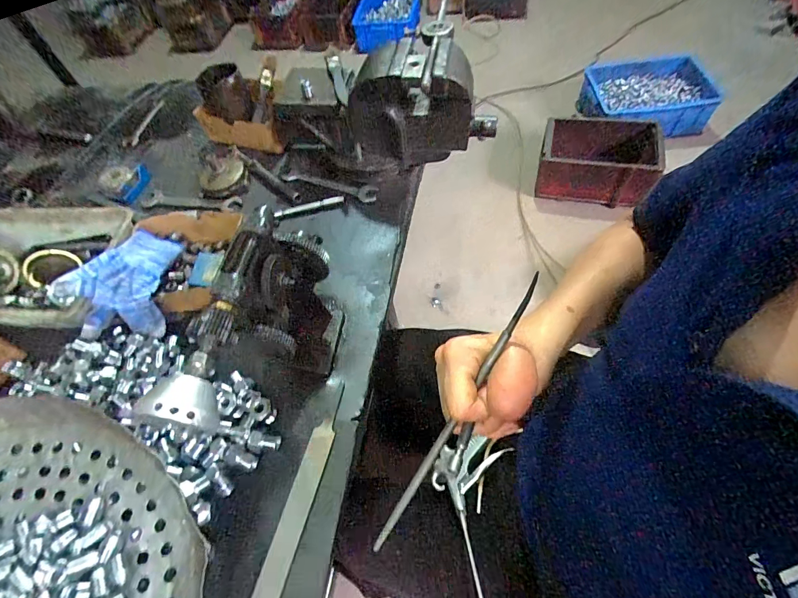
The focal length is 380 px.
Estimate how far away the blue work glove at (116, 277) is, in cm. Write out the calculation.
Opposite edges: (48, 290), (184, 247)
True span ≈ 18.2 cm
Span in pixels = sqrt((184 - 48)^2 + (290 - 247)^2) = 143 px
Depth = focal length * true span / span in pixels = 380 * 18.2 / 143 = 48.4 cm
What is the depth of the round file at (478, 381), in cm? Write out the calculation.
Opposite edges: (537, 282), (376, 550)
True span ≈ 21.9 cm
Span in pixels = sqrt((537 - 376)^2 + (550 - 282)^2) = 313 px
Depth = focal length * true span / span in pixels = 380 * 21.9 / 313 = 26.6 cm
